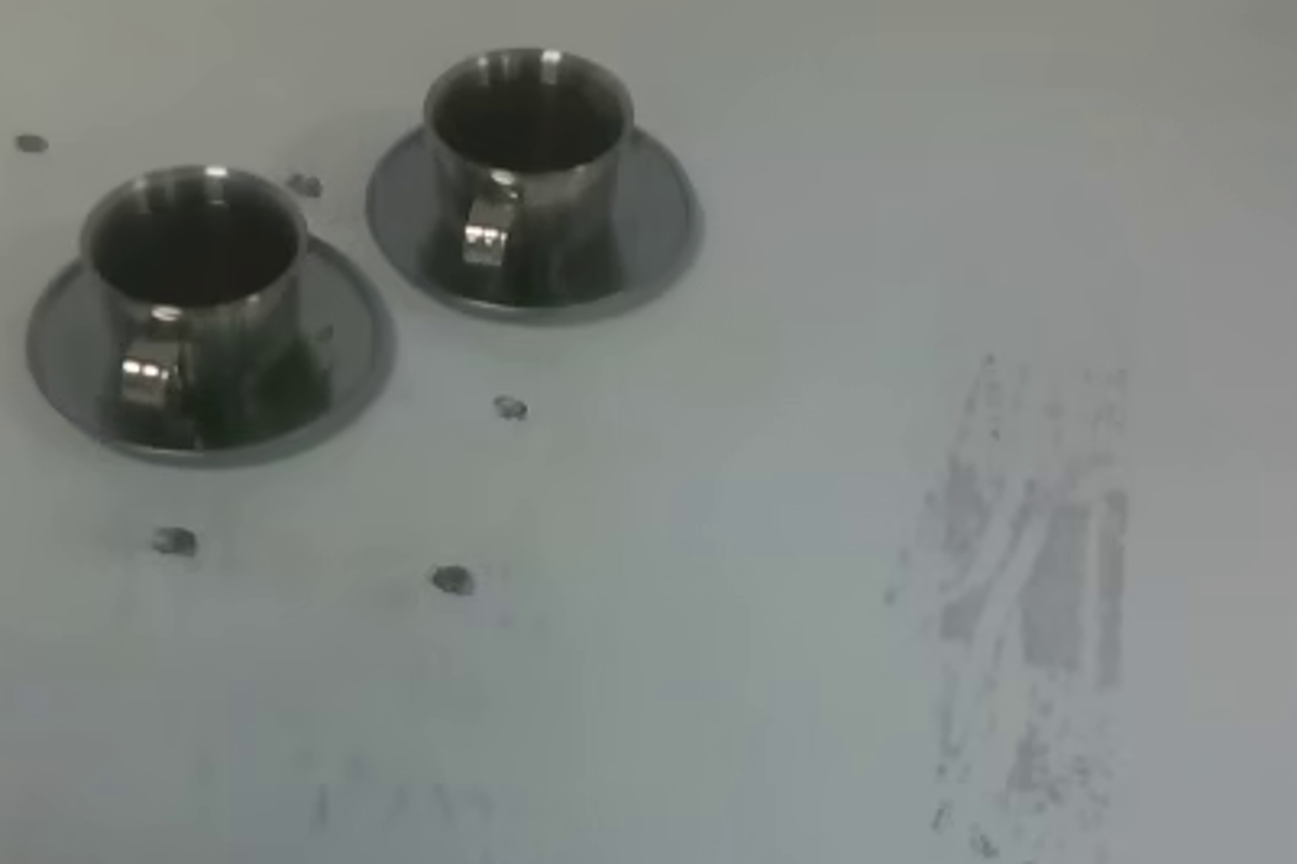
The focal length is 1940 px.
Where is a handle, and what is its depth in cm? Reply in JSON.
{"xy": [486, 231], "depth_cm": 53.0}
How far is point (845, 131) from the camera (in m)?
0.595
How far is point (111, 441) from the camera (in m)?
0.496
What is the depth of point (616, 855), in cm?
42.2
